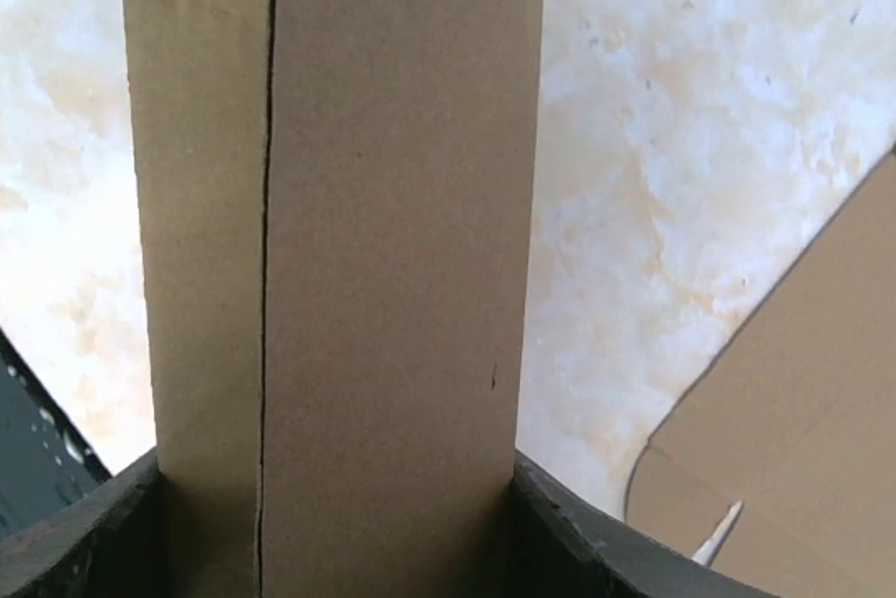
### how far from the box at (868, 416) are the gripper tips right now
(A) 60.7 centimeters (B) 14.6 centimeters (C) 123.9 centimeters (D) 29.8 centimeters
D

